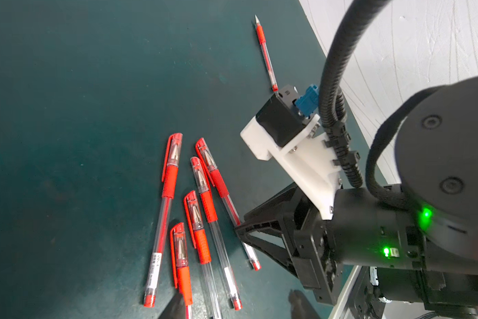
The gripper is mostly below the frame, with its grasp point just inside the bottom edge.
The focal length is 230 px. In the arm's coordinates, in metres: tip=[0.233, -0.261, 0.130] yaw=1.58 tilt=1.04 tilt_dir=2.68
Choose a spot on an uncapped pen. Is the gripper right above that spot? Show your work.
Uncapped pen: at (266, 54)
Where the gripper would land: (149, 296)
Offset right in the picture ≈ 0.141 m
Offset up in the picture ≈ 0.333 m
Picture right, in the arm's axes = (cos(yaw), sin(yaw)) = (cos(1.58), sin(1.58)) = (-0.009, 1.000)
Picture up, in the arm's axes = (-sin(yaw), cos(yaw)) = (-1.000, -0.009)
Move = offset right * picture right + offset up * picture up = 0.141 * (-0.009, 1.000) + 0.333 * (-1.000, -0.009) = (-0.334, 0.138) m
Goal = tip + move = (0.233, -0.261) + (-0.334, 0.138) = (-0.101, -0.123) m
Distance to move = sqrt((-0.334)^2 + 0.138^2) = 0.361 m
Lined up (within 0.02 m)? 0.361 >= 0.02, so no
